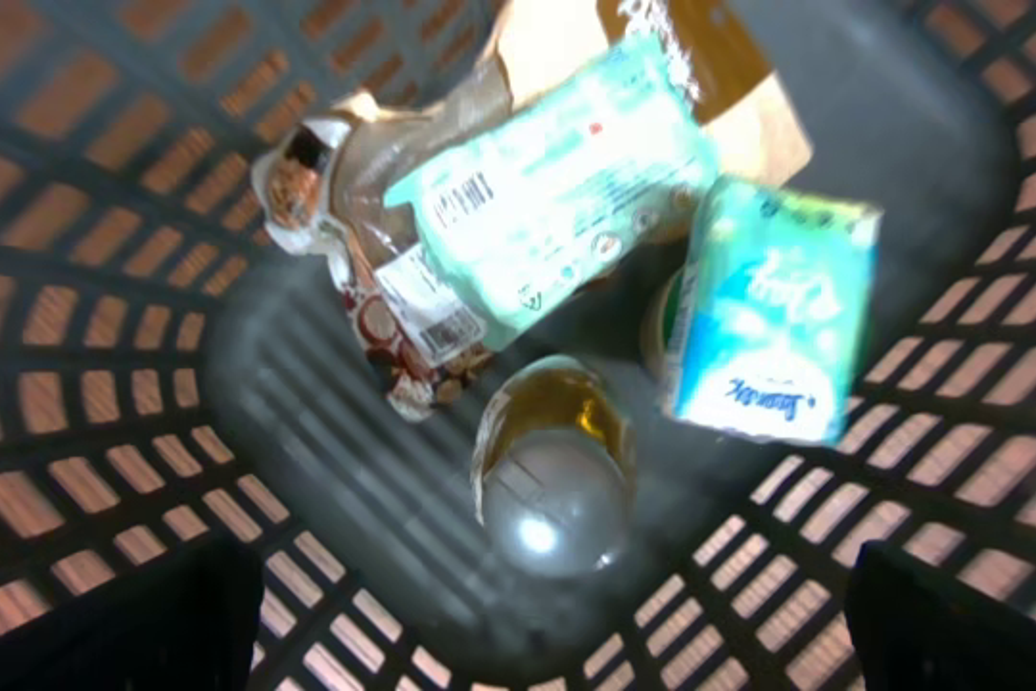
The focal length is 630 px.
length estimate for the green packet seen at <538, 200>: 4.8 in
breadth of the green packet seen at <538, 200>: 2.7 in
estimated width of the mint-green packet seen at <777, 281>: 2.1 in
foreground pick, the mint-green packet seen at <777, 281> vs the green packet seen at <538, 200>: The mint-green packet
